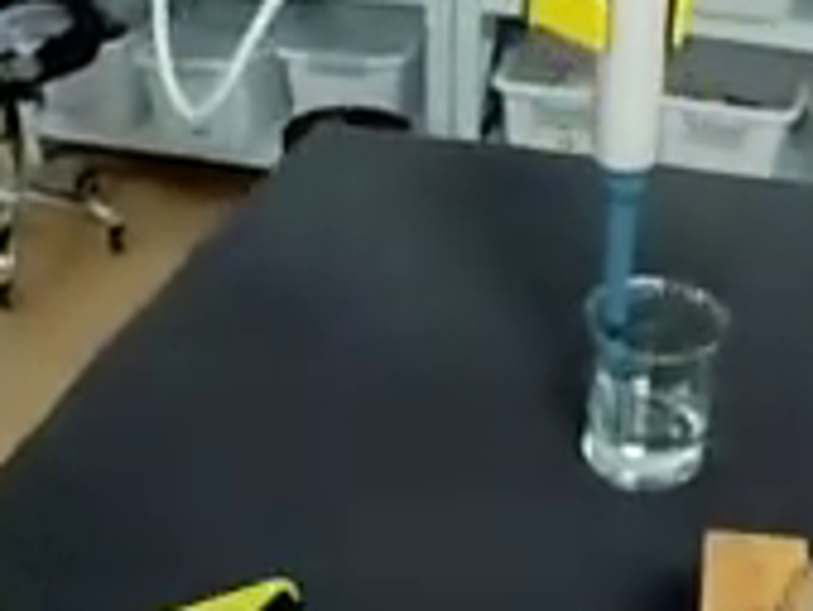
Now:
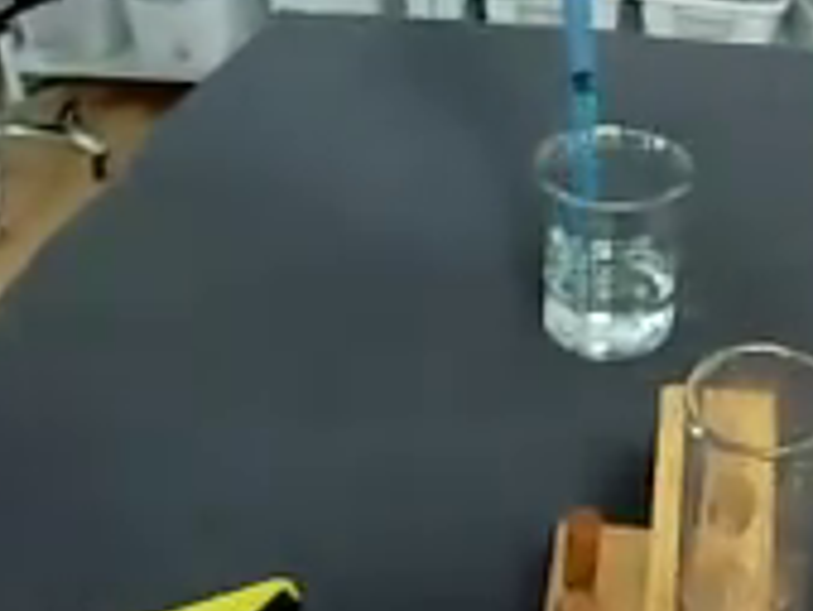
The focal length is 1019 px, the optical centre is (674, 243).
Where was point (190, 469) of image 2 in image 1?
[255, 574]
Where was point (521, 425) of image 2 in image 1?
[556, 530]
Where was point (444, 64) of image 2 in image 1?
[479, 188]
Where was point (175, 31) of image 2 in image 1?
[195, 106]
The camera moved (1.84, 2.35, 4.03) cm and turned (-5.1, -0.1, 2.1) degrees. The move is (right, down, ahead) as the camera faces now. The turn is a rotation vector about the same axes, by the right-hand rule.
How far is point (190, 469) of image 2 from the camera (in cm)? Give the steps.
Same point in image 1: (255, 574)
Lens distortion: too large to triangulate
Depth: about 36.6 cm
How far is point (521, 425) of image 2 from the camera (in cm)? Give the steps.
Same point in image 1: (556, 530)
Lens distortion: too large to triangulate
Depth: about 40.4 cm
